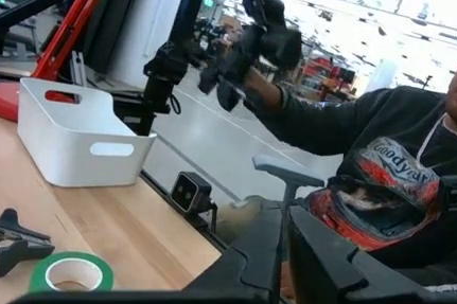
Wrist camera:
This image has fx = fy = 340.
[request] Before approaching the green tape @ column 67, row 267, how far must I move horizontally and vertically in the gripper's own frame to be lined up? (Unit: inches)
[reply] left: 6.8 inches, down: 5.2 inches
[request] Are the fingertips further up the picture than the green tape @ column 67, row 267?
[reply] yes
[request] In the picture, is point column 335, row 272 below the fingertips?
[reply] yes
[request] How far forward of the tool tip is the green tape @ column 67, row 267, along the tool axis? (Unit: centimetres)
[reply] 14.9 centimetres
